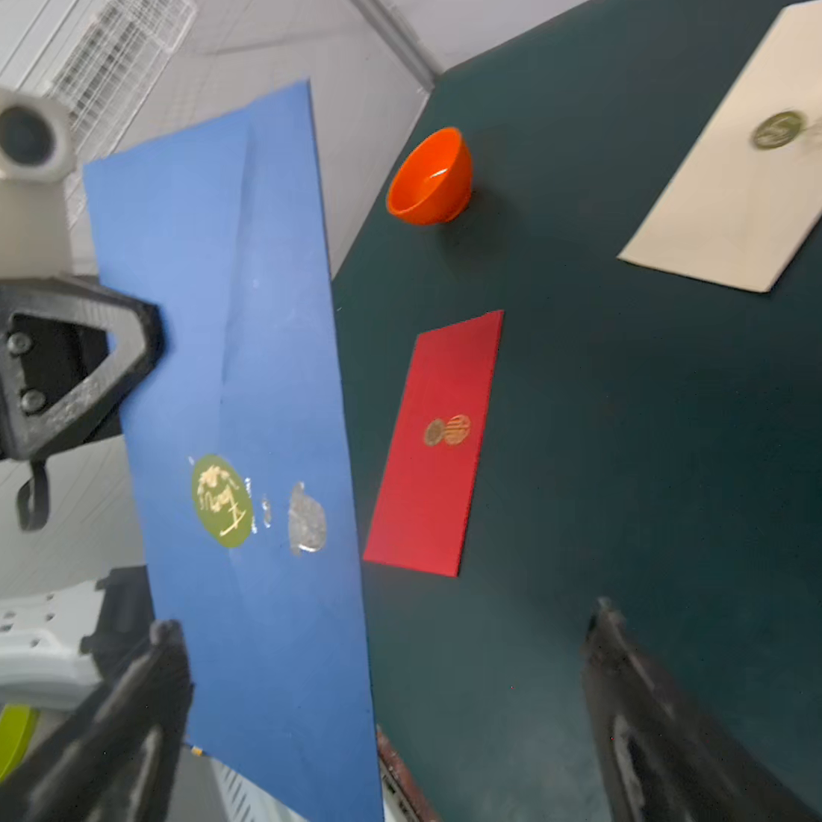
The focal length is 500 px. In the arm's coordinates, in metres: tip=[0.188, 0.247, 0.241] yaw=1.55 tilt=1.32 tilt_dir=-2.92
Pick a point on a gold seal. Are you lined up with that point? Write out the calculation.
Gold seal: pixel (222, 502)
Spot straight below the gripper: (749, 781)
Error right in the picture ≈ -0.075 m
Error up in the picture ≈ 0.058 m
Picture right, in the arm's axes = (cos(yaw), sin(yaw)) = (cos(1.55), sin(1.55)) = (0.021, 1.000)
Picture up, in the arm's axes = (-sin(yaw), cos(yaw)) = (-1.000, 0.021)
Move = error right × picture right + error up × picture up = -0.075 × (0.021, 1.000) + 0.058 × (-1.000, 0.021) = (-0.060, -0.074) m
Goal = tip + move = (0.188, 0.247) + (-0.060, -0.074) = (0.128, 0.173) m
Distance to move = √((-0.060)² + (-0.074)²) = 0.095 m
Lined up (within 0.02 m)? 0.095 ≥ 0.02, so no
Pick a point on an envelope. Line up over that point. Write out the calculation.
Envelope: pixel (237, 391)
Spot straight below the gripper: (749, 781)
Error right in the picture ≈ -0.047 m
Error up in the picture ≈ 0.077 m
Picture right, in the arm's axes = (cos(yaw), sin(yaw)) = (cos(1.55), sin(1.55)) = (0.021, 1.000)
Picture up, in the arm's axes = (-sin(yaw), cos(yaw)) = (-1.000, 0.021)
Move = error right × picture right + error up × picture up = -0.047 × (0.021, 1.000) + 0.077 × (-1.000, 0.021) = (-0.078, -0.045) m
Goal = tip + move = (0.188, 0.247) + (-0.078, -0.045) = (0.110, 0.202) m
Distance to move = √((-0.078)² + (-0.045)²) = 0.090 m
Lined up already (within 0.02 m)? 0.090 ≥ 0.02, so no
